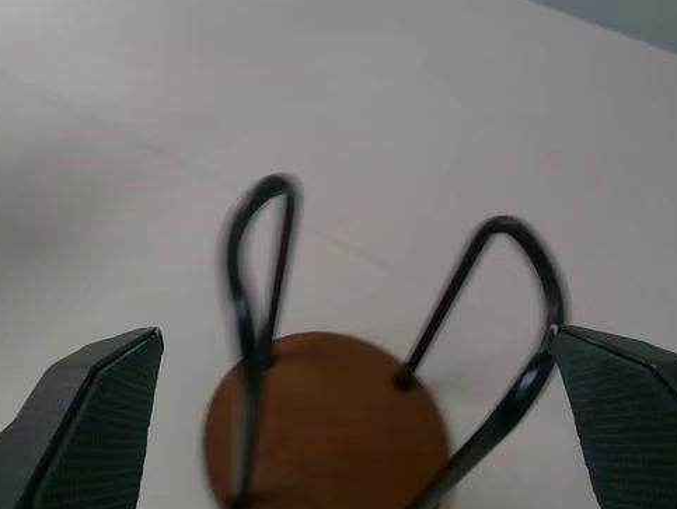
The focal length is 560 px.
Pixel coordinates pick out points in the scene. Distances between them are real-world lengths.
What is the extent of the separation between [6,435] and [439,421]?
20.1 cm

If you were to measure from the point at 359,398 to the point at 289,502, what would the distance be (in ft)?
0.180

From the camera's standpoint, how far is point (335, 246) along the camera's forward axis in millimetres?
306

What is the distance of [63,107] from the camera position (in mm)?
348

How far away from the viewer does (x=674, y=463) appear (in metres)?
0.071

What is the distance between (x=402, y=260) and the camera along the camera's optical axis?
0.999ft

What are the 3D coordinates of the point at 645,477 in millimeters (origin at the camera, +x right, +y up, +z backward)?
(42, -31, -77)

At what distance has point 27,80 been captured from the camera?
359mm

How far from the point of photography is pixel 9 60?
1.210ft

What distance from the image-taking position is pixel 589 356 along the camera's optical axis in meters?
0.093

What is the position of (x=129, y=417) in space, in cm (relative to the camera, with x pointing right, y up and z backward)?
(-3.2, -2.5, -8.1)

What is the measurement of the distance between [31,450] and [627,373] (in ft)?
0.265

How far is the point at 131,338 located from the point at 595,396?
0.253 ft

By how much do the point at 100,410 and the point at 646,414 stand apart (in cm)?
7.4

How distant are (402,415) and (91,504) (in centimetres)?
18.7

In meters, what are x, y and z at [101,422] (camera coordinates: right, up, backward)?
(-0.031, -0.022, -0.070)

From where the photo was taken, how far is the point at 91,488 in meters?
0.066

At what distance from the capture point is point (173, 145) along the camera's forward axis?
1.117 feet
